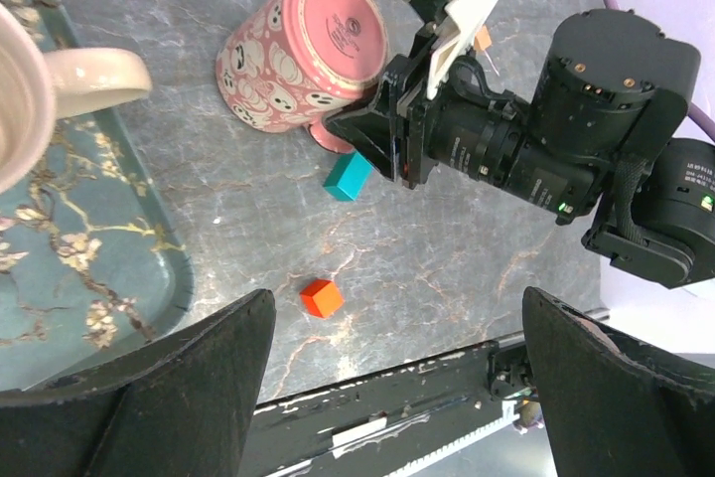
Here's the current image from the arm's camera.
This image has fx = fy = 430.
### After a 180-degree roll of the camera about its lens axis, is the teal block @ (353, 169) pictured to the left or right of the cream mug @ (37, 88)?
left

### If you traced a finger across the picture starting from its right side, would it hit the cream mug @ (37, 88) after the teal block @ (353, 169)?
yes

